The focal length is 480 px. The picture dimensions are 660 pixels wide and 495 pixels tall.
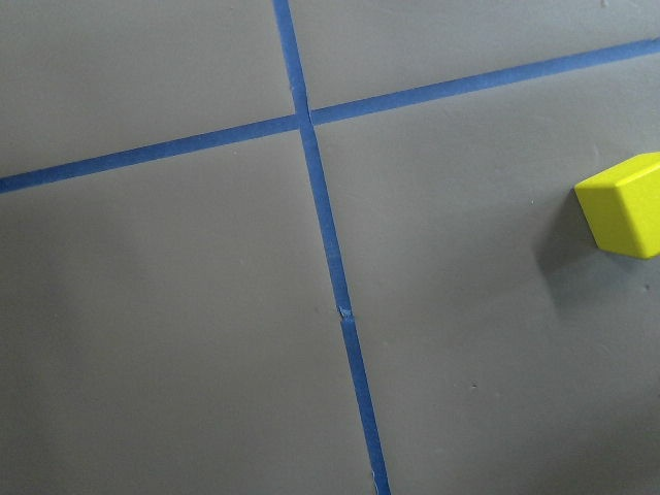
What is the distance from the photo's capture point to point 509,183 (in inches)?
12.66

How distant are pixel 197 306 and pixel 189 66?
0.159 meters

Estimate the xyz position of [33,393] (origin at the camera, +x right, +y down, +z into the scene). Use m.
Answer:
(-0.206, 0.099, 0.332)

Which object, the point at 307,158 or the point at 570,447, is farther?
the point at 570,447

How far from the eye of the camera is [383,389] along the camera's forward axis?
335mm

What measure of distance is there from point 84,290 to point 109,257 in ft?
0.095

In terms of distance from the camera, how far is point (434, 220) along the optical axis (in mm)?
324

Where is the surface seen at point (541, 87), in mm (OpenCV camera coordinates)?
(139, -107, 316)

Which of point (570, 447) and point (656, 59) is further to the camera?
point (570, 447)

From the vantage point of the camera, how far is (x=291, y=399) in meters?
0.334

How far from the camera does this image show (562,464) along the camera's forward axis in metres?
0.341

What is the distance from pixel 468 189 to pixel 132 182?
0.736ft

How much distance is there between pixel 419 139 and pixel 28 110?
258 mm

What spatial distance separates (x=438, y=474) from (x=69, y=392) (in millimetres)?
265

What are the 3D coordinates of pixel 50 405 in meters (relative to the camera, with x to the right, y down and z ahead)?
(-0.195, 0.108, 0.333)

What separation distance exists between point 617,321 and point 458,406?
125 mm

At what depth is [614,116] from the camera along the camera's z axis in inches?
12.51

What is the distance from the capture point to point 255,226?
322 mm

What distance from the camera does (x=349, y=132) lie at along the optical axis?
318 mm

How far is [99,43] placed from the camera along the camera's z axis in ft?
1.018
